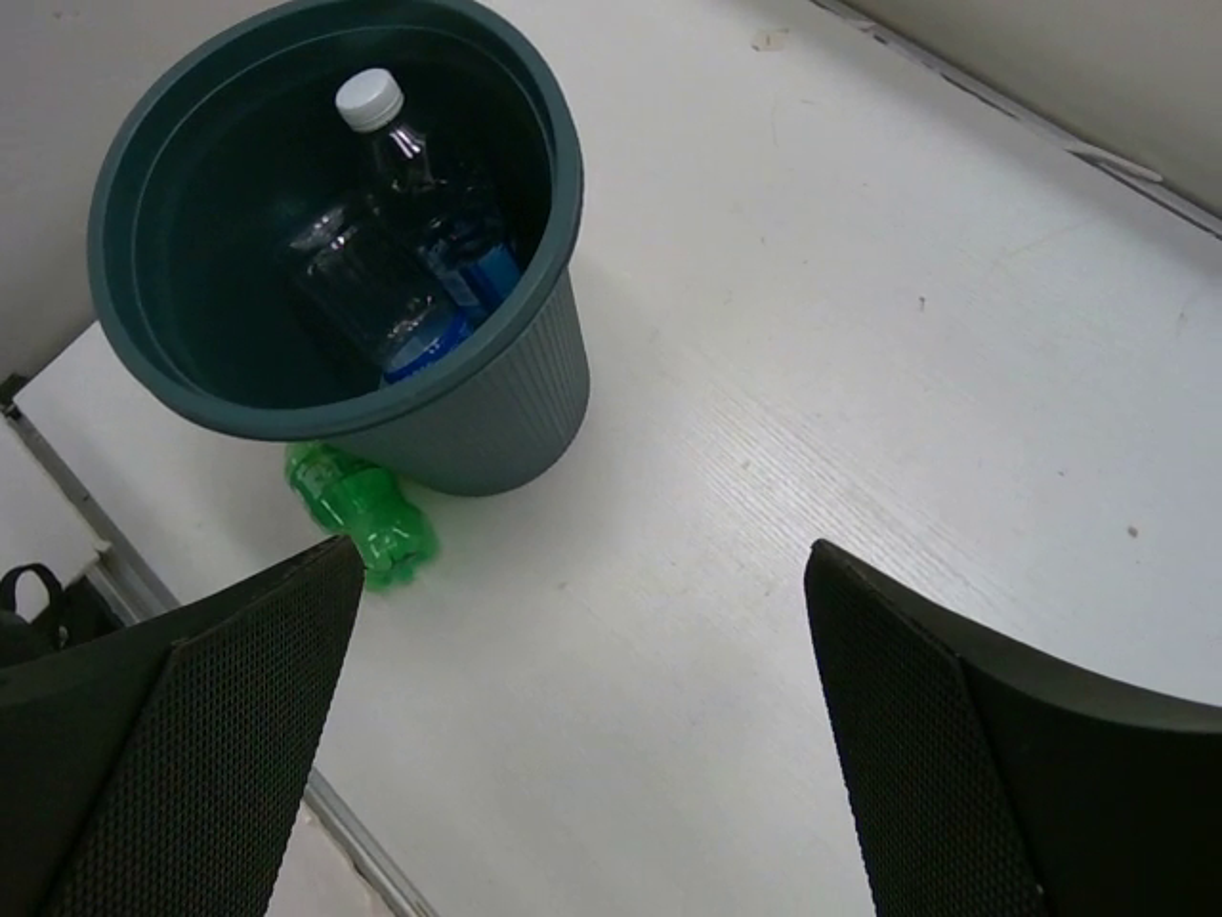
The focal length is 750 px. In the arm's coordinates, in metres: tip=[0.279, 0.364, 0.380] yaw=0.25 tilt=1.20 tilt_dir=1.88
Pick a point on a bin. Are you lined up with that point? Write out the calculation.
Bin: pixel (501, 430)
Going straight down, the gripper lands at: (676, 661)
Gap right in the picture ≈ -0.086 m
Gap up in the picture ≈ 0.115 m
Picture right, in the arm's axes = (cos(yaw), sin(yaw)) = (cos(0.25), sin(0.25)) = (0.969, 0.247)
Picture up, in the arm's axes = (-sin(yaw), cos(yaw)) = (-0.247, 0.969)
Move = gap right × picture right + gap up × picture up = -0.086 × (0.969, 0.247) + 0.115 × (-0.247, 0.969) = (-0.112, 0.090) m
Goal = tip + move = (0.279, 0.364) + (-0.112, 0.090) = (0.167, 0.454) m
Distance to move = √((-0.112)² + 0.090²) = 0.144 m
Lined up (within 0.02 m)? 0.144 ≥ 0.02, so no
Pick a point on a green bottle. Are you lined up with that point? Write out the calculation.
Green bottle: pixel (359, 518)
Going straight down, the gripper lands at: (676, 661)
Gap right in the picture ≈ -0.205 m
Gap up in the picture ≈ 0.088 m
Picture right, in the arm's axes = (cos(yaw), sin(yaw)) = (cos(0.25), sin(0.25)) = (0.969, 0.247)
Picture up, in the arm's axes = (-sin(yaw), cos(yaw)) = (-0.247, 0.969)
Move = gap right × picture right + gap up × picture up = -0.205 × (0.969, 0.247) + 0.088 × (-0.247, 0.969) = (-0.220, 0.035) m
Goal = tip + move = (0.279, 0.364) + (-0.220, 0.035) = (0.059, 0.399) m
Distance to move = √((-0.220)² + 0.035²) = 0.223 m
Lined up (within 0.02 m)? 0.223 ≥ 0.02, so no
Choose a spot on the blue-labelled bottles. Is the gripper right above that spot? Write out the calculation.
Blue-labelled bottles: pixel (436, 308)
Going straight down, the gripper lands at: (676, 661)
Gap right in the picture ≈ -0.131 m
Gap up in the picture ≈ 0.194 m
Picture right, in the arm's axes = (cos(yaw), sin(yaw)) = (cos(0.25), sin(0.25)) = (0.969, 0.247)
Picture up, in the arm's axes = (-sin(yaw), cos(yaw)) = (-0.247, 0.969)
Move = gap right × picture right + gap up × picture up = -0.131 × (0.969, 0.247) + 0.194 × (-0.247, 0.969) = (-0.175, 0.156) m
Goal = tip + move = (0.279, 0.364) + (-0.175, 0.156) = (0.104, 0.520) m
Distance to move = √((-0.175)² + 0.156²) = 0.234 m
Lined up (within 0.02 m)? 0.234 ≥ 0.02, so no
